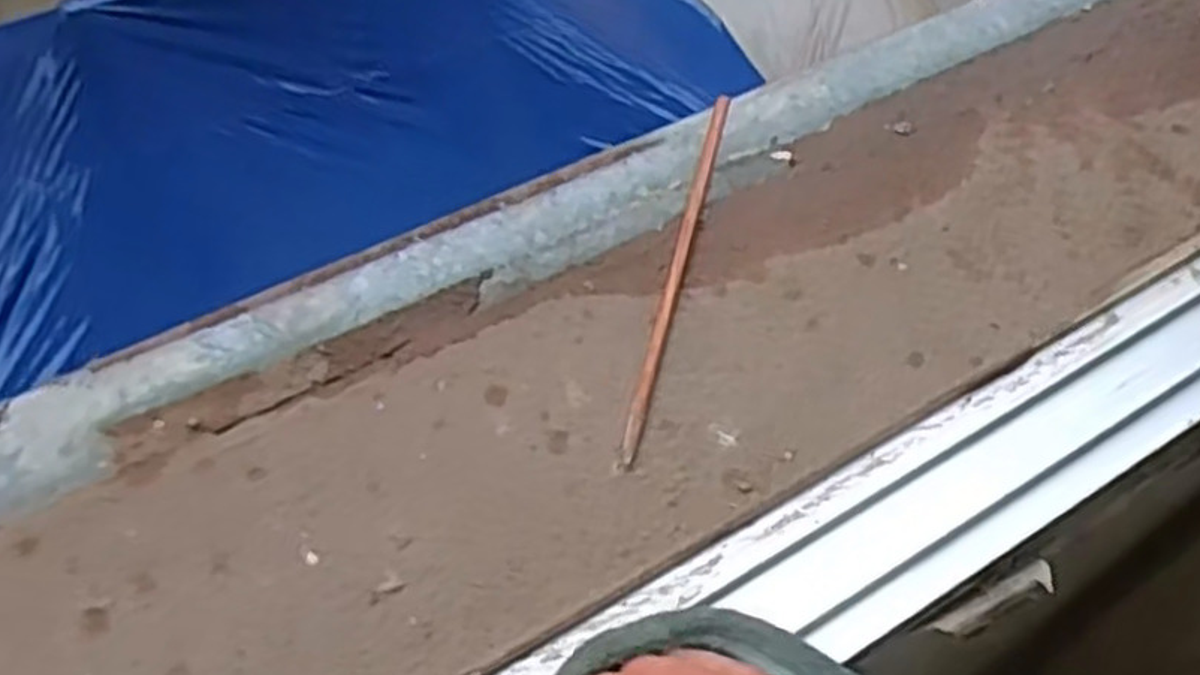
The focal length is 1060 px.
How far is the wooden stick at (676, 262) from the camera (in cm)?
50.5
